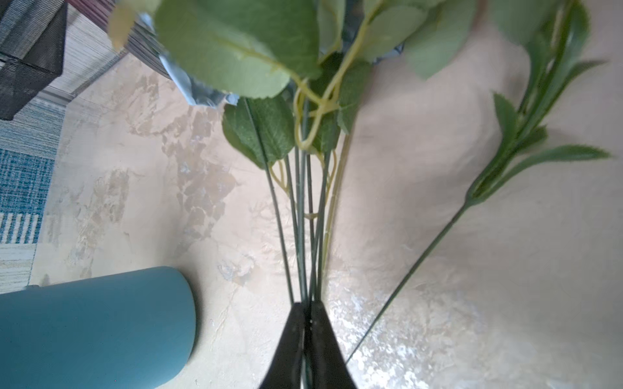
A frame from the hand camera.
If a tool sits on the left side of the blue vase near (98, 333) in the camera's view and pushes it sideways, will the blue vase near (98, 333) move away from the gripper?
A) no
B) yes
A
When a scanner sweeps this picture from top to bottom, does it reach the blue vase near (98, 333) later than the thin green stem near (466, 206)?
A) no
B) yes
B
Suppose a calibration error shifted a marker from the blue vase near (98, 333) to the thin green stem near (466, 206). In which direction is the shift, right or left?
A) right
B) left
A
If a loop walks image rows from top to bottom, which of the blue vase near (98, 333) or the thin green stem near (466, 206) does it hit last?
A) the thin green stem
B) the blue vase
B
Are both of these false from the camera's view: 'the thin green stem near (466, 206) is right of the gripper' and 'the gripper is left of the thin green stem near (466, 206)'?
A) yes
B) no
B
